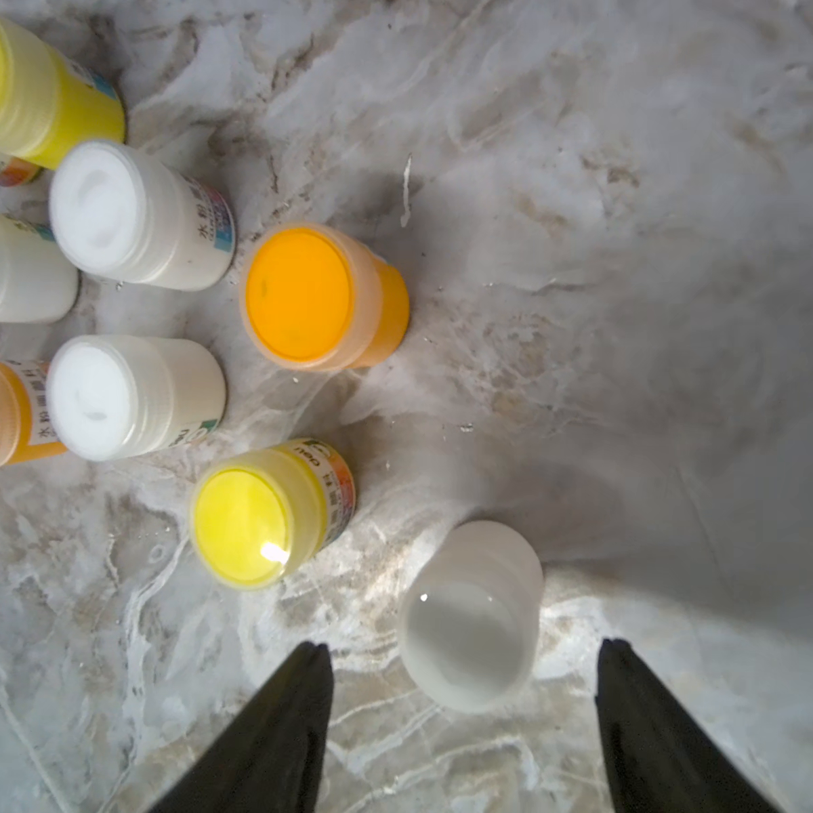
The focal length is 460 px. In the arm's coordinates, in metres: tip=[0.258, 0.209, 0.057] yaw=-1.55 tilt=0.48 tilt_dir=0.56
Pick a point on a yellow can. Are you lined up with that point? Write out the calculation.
Yellow can: at (19, 97)
Where the gripper would land: (477, 638)
Gap right in the image ~ -0.133 m
Gap up in the image ~ 0.128 m
Image right, in the arm's axes = (cos(yaw), sin(yaw)) = (cos(-1.55), sin(-1.55)) = (0.021, -1.000)
Image up, in the arm's axes = (-sin(yaw), cos(yaw)) = (1.000, 0.021)
Move = gap right * image right + gap up * image up = -0.133 * (0.021, -1.000) + 0.128 * (1.000, 0.021) = (0.125, 0.136) m
New position = tip + move = (0.258, 0.209) + (0.125, 0.136) = (0.383, 0.345) m
Length of the move = sqrt(0.125**2 + 0.136**2) = 0.185 m
Lined up (within 0.02 m)? 0.185 >= 0.02, so no
